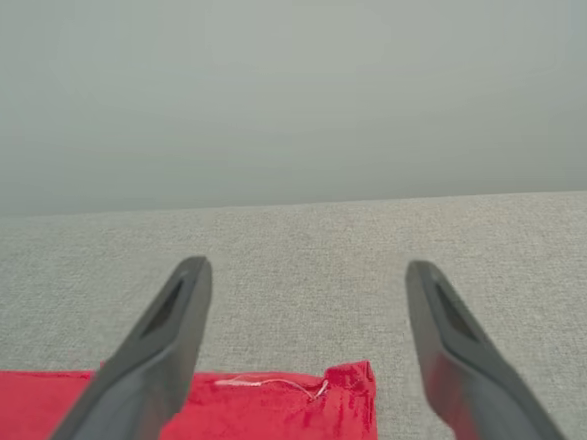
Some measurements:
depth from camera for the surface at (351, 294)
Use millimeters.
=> approximately 340 mm
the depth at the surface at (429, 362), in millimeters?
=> approximately 86 mm
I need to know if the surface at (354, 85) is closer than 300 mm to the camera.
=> no
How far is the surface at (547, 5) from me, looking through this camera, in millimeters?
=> approximately 518 mm
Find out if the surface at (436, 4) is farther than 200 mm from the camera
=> yes
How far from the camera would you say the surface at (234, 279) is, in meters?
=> approximately 0.367 m
